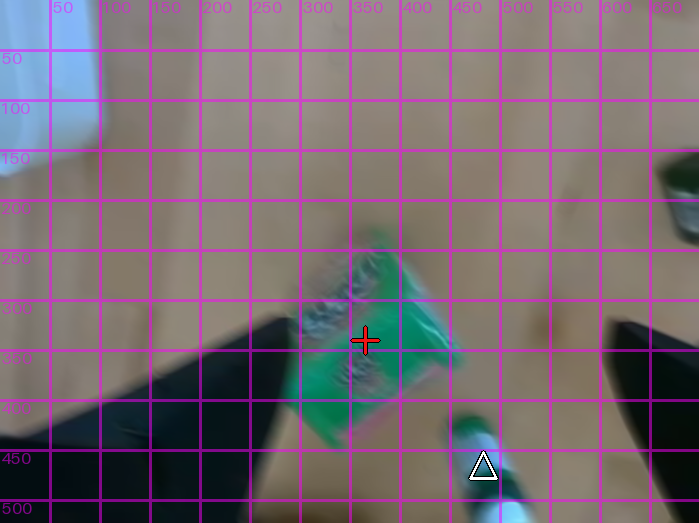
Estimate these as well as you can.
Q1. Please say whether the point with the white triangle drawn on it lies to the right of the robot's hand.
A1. yes

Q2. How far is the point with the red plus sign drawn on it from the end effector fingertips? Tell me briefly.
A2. 0.091 meters.

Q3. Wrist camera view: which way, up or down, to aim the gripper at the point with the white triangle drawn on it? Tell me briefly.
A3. Down in the wrist-cam view.

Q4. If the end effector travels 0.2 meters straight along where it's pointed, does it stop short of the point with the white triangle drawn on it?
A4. no

